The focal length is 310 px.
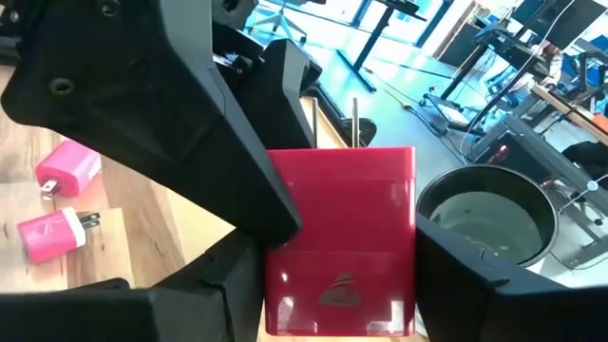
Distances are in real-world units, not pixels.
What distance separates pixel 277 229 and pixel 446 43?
14.570 feet

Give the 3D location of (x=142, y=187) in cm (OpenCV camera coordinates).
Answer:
(-17.4, 1.7, 31.8)

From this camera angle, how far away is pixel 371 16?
3.790 meters

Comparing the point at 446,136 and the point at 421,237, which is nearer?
the point at 421,237

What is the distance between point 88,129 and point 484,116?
3570 millimetres

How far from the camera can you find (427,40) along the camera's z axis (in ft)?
13.228

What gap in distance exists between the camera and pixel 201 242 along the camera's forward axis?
0.305 metres

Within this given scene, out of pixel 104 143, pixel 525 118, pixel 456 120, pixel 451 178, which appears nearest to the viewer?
pixel 104 143

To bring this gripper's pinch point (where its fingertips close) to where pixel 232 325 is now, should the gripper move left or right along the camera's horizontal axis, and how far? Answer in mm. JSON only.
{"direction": "left", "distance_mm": 28}

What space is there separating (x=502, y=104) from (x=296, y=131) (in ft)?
11.207

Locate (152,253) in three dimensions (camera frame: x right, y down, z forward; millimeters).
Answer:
(-143, 74, 277)

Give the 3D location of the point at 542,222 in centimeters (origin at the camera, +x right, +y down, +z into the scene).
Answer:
(21.6, 4.8, 28.4)

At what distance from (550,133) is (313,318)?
10.735 ft

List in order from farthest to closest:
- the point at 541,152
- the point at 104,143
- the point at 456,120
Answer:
the point at 456,120 > the point at 541,152 > the point at 104,143

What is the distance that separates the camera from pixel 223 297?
61 millimetres

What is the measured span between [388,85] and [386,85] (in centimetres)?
3.9

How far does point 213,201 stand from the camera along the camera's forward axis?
0.276ft

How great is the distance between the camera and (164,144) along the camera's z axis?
0.082m

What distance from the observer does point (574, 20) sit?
230.1 cm

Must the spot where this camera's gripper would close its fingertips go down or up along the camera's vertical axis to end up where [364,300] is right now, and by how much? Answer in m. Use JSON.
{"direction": "down", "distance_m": 0.017}

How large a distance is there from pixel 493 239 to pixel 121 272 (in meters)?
0.363

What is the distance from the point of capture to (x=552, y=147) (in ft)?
7.939

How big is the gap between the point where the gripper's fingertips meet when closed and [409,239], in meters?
0.031

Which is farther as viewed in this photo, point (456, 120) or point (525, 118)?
point (456, 120)

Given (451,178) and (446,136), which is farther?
(446,136)

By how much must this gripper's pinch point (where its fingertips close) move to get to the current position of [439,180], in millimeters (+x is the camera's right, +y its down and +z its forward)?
(120, -8, 201)

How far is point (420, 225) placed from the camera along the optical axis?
92 mm
